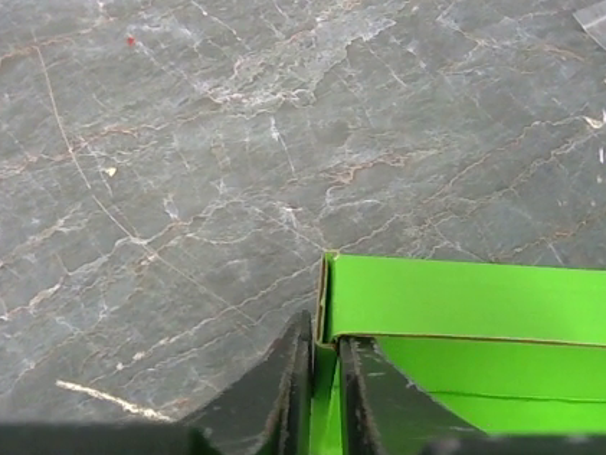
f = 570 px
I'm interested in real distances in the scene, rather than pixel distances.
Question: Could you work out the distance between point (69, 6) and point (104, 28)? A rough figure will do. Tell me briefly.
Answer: Around 0.02 m, point to point.

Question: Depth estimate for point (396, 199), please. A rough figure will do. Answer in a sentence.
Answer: It's about 0.23 m away.

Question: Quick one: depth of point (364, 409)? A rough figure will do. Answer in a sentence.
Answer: The camera is 0.08 m from point (364, 409).

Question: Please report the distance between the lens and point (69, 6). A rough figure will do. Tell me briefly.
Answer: Around 0.28 m.

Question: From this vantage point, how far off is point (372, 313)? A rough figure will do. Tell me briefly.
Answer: About 0.12 m.

